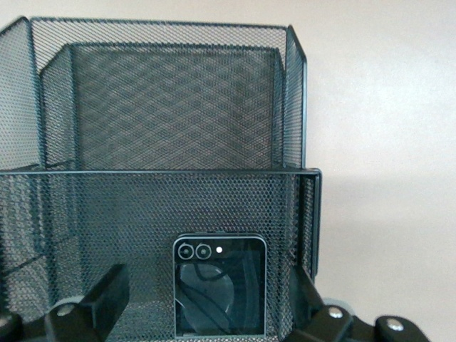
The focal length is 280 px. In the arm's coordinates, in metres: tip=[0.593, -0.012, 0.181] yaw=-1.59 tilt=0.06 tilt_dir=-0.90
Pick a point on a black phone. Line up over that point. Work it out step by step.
Black phone: at (219, 266)
Spot straight below the gripper: (212, 245)
Gap right in the image ≈ 0.004 m
Gap up in the image ≈ -0.017 m
Image right, in the arm's axes = (cos(yaw), sin(yaw)) = (cos(-1.59), sin(-1.59)) = (-0.019, -1.000)
Image up, in the arm's axes = (-sin(yaw), cos(yaw)) = (1.000, -0.019)
Move = gap right × image right + gap up × image up = 0.004 × (-0.019, -1.000) + (-0.017) × (1.000, -0.019) = (-0.017, -0.004) m
Goal = tip + move = (0.593, -0.012) + (-0.017, -0.004) = (0.576, -0.016) m
Length of the move = √((-0.017)² + (-0.004)²) = 0.017 m
Lined up to begin with (within 0.02 m)? 0.017 < 0.02, so yes
